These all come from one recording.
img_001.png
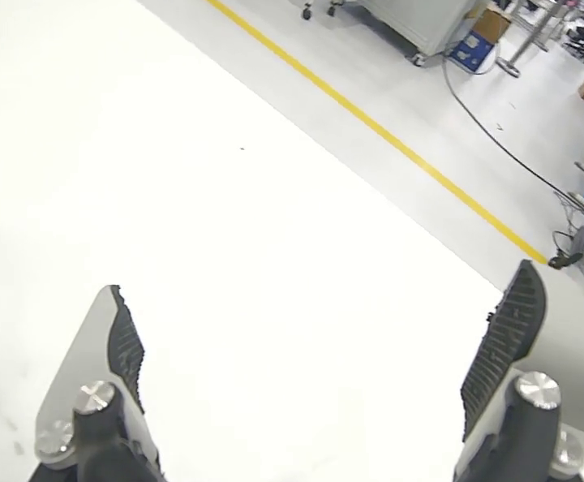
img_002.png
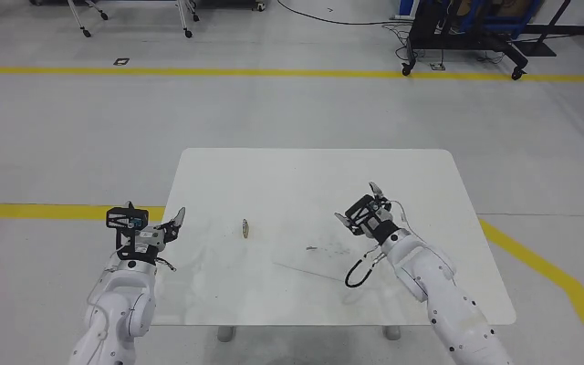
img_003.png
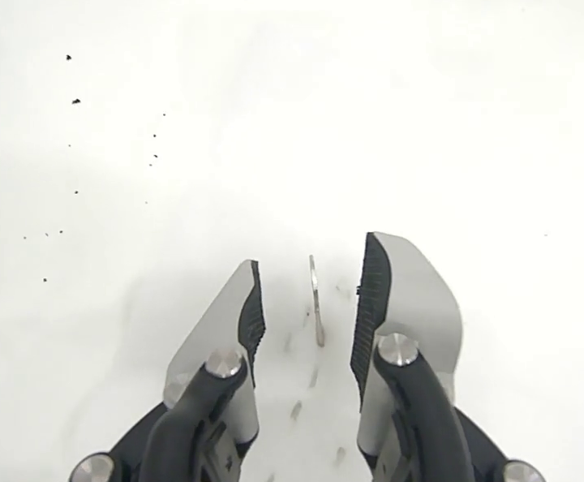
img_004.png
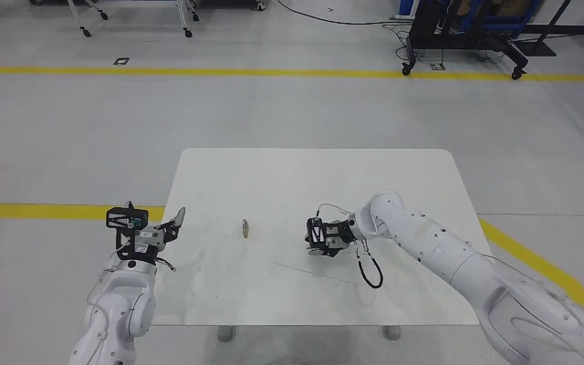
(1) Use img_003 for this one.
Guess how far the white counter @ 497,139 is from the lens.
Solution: I'd say 0.16 meters.
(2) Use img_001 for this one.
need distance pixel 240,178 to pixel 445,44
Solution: I get 3.79 meters.
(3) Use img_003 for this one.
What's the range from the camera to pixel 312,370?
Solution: Its depth is about 0.14 meters.
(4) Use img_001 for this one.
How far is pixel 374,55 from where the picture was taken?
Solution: It's 2.83 meters away.
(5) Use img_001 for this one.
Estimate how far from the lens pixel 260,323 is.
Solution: Approximately 0.29 meters.
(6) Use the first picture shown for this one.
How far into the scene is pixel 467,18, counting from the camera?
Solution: 3.30 meters, roughly.
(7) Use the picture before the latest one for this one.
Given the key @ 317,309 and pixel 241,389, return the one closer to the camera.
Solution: Pixel 241,389 is closest.
